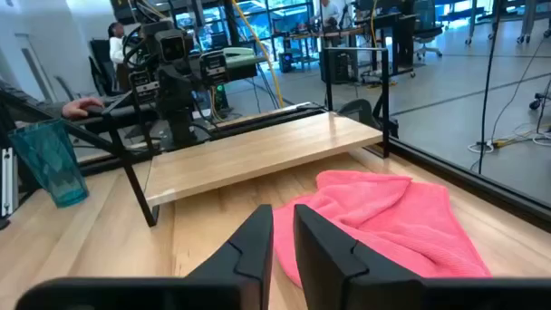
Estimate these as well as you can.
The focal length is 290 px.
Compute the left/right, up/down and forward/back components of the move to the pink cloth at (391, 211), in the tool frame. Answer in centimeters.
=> 15.1 centimeters right; 12.3 centimeters down; 22.2 centimeters forward.
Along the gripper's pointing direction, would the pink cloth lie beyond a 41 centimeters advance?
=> No.
